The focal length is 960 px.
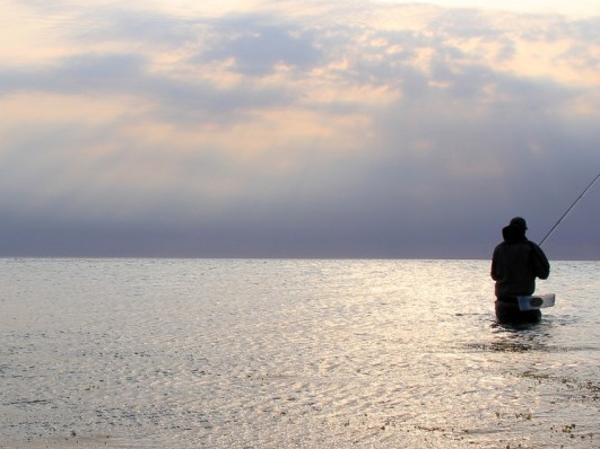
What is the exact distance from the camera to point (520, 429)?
561 inches

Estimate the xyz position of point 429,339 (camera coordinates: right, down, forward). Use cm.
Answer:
(390, 350, 2953)

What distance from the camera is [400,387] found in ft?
61.5

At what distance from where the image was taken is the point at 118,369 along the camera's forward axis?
21.6 m

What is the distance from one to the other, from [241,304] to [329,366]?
2872 cm

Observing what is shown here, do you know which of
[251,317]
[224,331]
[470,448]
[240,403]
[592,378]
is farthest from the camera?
[251,317]

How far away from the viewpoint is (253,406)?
16446 millimetres

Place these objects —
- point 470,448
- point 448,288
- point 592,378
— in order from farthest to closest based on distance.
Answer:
point 448,288
point 592,378
point 470,448

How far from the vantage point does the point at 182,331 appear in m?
32.3

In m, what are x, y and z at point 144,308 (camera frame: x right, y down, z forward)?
(-7.39, 4.01, 44.94)

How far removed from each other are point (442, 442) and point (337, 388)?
5678 millimetres

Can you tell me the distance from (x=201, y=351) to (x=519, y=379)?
913 cm

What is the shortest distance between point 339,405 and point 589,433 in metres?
4.33

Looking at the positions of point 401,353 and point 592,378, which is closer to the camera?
point 592,378

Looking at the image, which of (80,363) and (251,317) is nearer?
(80,363)

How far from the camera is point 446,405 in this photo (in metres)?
16.5

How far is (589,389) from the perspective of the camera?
18.4m

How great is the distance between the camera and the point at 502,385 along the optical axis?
19.0 m

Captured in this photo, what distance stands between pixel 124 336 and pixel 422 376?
1246 cm

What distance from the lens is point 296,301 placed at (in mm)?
54338

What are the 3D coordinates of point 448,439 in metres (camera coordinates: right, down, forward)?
(2.02, 2.97, 13.37)

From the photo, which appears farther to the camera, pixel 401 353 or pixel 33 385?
pixel 401 353

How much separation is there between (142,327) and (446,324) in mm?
11138
